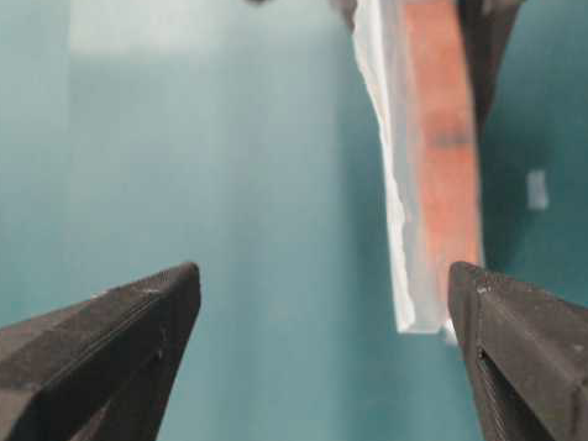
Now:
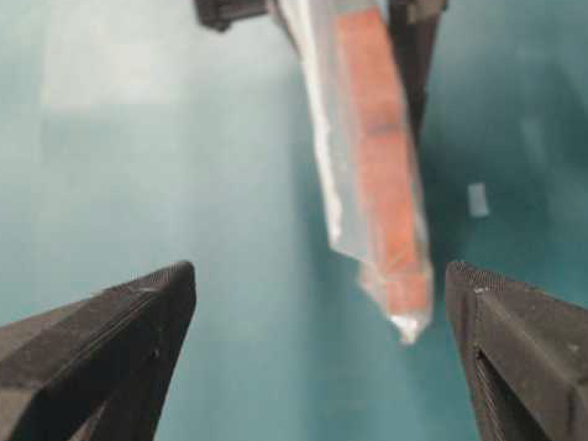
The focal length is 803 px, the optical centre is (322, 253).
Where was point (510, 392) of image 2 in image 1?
on the gripper
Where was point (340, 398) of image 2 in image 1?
[377, 392]
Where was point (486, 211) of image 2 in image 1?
[544, 201]
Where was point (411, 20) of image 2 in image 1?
[486, 9]
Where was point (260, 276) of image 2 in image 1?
[298, 256]
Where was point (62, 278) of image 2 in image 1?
[90, 244]
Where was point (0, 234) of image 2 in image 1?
[25, 190]
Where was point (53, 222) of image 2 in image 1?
[81, 182]
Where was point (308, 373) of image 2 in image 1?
[345, 364]
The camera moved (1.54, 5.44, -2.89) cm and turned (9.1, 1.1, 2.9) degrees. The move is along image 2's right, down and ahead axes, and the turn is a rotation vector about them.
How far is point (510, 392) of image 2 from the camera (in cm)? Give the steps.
In image 1: it moves with the camera, so can't triangulate
Depth ≈ 12.6 cm
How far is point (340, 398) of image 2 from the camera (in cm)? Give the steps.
In image 1: (377, 392)
Lens distortion: small
Without the rotation = (377, 392) rotated by (-9.1, -1.1, -2.9) degrees = (374, 525)
Parallax in y = 525 − 398 = 127 px
Pixels from centre = 525 − 253 = 272 px
Depth = (focal length × move down − pixels from centre × move ahead) / parallax = (803 × 5.44 − 272 × (-2.89)) / 127 = (4368.32 − (-786.08)) / 127 = 5154.4 / 127 = 40.6 cm
